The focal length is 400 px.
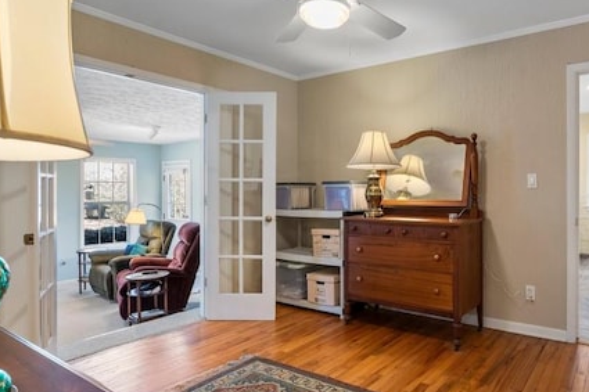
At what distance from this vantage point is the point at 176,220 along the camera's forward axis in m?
8.52

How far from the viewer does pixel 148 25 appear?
3293 mm

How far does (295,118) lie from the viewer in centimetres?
459

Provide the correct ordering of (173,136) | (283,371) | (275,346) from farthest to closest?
(173,136) → (275,346) → (283,371)

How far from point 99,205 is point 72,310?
2.95 m

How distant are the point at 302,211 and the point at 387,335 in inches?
56.0

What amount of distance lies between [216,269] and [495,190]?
251 cm

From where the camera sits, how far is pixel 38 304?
2.79m

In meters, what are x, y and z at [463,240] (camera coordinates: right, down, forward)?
(1.26, 0.33, 2.82)

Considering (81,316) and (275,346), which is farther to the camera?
(81,316)

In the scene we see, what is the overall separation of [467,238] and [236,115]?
228cm

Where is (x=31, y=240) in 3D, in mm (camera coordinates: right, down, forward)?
(-1602, 276, 2741)

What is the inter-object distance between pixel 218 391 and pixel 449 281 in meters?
1.67

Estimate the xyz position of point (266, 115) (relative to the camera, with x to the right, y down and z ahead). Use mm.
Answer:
(-225, -720, 3672)

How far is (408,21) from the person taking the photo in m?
2.95

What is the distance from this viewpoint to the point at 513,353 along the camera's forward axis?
2610mm

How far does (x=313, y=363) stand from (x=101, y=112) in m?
4.63

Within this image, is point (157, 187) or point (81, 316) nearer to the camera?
point (81, 316)

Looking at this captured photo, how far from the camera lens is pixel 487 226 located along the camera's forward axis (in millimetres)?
3161

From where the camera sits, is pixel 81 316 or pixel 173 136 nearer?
pixel 81 316

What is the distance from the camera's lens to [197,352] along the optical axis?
2936 mm

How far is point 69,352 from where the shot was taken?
117 inches

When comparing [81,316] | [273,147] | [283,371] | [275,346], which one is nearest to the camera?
[283,371]
